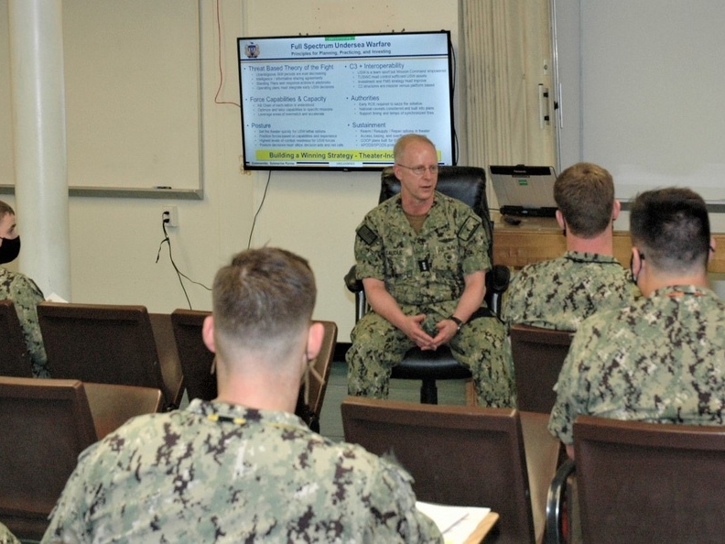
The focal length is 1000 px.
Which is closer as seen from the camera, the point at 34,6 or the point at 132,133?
the point at 34,6

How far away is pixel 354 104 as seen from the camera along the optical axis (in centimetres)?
597

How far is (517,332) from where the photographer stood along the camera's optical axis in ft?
9.19

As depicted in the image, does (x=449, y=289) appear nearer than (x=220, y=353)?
No

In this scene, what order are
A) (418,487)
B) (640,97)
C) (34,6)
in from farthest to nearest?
(640,97) → (34,6) → (418,487)

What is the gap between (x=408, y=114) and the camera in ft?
19.1

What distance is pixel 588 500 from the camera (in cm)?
200

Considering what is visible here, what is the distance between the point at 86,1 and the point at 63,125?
227cm

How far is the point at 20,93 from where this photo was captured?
4770 mm

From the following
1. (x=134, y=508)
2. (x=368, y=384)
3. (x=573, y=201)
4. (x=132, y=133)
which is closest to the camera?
(x=134, y=508)

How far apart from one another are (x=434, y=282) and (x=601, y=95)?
2098mm

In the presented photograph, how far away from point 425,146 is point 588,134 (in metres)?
1.92

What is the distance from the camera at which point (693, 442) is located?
183cm

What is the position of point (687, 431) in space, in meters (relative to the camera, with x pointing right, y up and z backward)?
(0.60, -0.29, -1.82)

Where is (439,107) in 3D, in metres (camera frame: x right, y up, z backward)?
(0.45, 0.95, -5.74)

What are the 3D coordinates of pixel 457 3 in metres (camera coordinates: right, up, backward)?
(0.55, 1.56, -5.78)

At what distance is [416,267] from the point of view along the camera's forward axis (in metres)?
4.32

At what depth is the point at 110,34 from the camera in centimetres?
679

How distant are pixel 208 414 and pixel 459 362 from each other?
2635mm

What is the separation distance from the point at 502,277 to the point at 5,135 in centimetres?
435

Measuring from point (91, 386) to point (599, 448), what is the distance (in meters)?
1.46

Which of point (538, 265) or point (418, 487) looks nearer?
point (418, 487)

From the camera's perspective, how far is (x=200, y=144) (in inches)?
261
